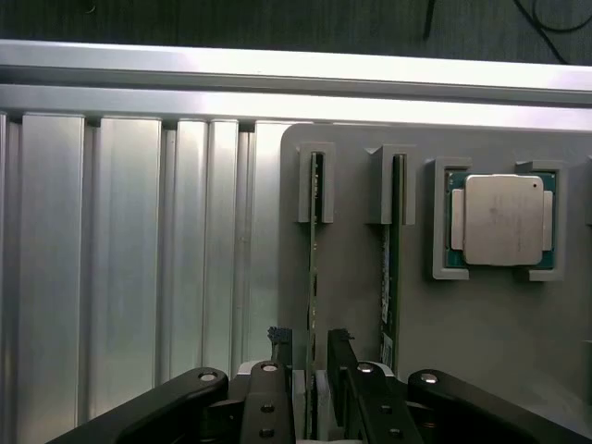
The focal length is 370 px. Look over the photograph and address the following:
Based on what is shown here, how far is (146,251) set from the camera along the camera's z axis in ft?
0.612

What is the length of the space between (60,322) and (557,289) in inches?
10.06

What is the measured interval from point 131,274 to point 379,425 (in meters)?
0.151

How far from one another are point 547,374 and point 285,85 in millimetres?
202

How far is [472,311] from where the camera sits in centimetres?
18.3

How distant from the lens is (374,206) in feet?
0.568

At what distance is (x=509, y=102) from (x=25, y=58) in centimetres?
25.3

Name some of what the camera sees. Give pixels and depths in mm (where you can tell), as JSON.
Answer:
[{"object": "ram", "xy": [314, 251]}, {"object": "square silver processor chip", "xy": [501, 221], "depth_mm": 170}, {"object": "grey holder", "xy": [351, 296], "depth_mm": 181}]

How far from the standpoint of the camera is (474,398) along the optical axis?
8.8cm

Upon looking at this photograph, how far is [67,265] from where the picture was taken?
0.185 metres

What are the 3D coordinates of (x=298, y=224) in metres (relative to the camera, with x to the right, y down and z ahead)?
(0.002, -0.001, 0.182)

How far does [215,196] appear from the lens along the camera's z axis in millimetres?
187

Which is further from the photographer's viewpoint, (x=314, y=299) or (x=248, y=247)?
(x=248, y=247)

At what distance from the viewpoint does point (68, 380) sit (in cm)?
18.6

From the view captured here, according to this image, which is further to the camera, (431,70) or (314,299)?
(431,70)

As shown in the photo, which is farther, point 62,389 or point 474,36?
point 474,36

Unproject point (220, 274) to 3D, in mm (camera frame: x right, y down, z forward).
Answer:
(-39, 25, 188)

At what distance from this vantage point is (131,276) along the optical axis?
18.6cm
